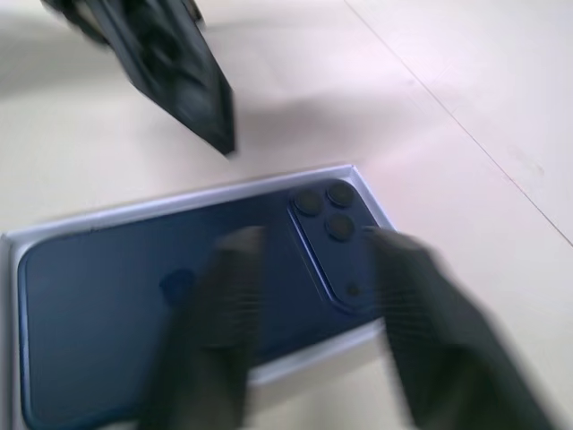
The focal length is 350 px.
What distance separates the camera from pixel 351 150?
0.22 metres

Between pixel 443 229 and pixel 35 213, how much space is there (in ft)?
0.69

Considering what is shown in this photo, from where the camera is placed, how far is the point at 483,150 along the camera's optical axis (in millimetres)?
246

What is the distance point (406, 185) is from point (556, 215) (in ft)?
0.32

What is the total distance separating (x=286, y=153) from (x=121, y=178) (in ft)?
0.30

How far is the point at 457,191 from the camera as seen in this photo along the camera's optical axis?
0.22 m

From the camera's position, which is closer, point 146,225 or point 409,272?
point 409,272

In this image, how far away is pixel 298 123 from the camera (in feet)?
0.75

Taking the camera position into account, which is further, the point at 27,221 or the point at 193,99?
the point at 27,221

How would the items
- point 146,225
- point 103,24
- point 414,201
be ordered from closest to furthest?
point 103,24 → point 146,225 → point 414,201

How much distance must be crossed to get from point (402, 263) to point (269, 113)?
0.583ft

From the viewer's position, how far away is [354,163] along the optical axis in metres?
0.22

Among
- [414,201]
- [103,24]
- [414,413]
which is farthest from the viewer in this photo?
[414,201]

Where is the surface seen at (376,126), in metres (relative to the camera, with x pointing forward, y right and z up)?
(0.242, 0.065, 0.060)

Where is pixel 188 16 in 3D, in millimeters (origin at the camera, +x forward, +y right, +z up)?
(117, -31, 66)

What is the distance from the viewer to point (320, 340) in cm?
13.1

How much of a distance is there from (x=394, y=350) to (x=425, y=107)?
9.14 inches

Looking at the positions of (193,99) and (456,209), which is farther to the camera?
(456,209)

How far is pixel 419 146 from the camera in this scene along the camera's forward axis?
9.31 inches

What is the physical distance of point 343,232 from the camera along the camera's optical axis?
16.9cm

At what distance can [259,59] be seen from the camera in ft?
0.87

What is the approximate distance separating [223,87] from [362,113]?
146 mm

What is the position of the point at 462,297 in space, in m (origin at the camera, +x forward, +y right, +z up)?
(0.067, 0.035, -0.016)
